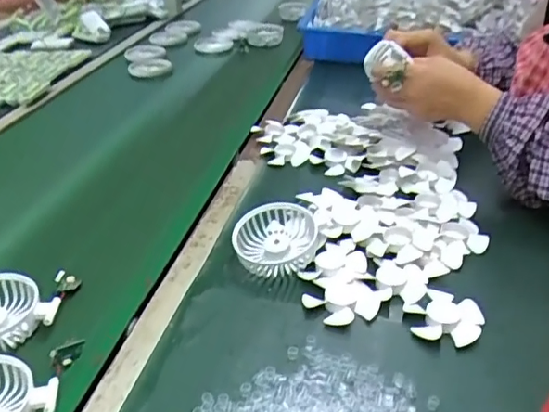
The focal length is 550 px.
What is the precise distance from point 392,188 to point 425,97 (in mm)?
125

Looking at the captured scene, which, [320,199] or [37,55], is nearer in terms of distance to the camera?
[320,199]

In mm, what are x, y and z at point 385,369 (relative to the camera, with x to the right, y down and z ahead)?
(94, 139, 463)

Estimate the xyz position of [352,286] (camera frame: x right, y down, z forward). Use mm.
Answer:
(78, 80, 542)

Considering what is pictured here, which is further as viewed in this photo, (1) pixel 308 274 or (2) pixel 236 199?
(2) pixel 236 199

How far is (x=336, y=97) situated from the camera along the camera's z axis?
3.301ft

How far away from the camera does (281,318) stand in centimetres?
51.8

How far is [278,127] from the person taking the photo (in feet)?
2.784

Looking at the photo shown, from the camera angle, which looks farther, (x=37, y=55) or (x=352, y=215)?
(x=37, y=55)

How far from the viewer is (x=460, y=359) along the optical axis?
0.481m

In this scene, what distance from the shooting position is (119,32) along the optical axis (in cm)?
139.5

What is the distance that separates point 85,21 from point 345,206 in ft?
3.152

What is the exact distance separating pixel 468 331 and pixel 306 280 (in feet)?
0.532

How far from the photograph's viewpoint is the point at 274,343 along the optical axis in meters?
0.496

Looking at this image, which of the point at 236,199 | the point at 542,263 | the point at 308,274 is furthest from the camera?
the point at 236,199

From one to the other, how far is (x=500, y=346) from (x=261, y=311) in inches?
8.60

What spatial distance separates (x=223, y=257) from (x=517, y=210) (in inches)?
14.88

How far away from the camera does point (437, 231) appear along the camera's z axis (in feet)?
2.023

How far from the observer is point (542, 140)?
2.026ft

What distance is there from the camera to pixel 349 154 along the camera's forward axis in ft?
2.521

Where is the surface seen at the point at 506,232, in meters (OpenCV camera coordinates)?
(0.291, 0.033, 0.682)

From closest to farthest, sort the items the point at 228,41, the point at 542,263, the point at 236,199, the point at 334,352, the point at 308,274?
the point at 334,352 < the point at 308,274 < the point at 542,263 < the point at 236,199 < the point at 228,41

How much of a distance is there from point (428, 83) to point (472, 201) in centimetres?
15.9
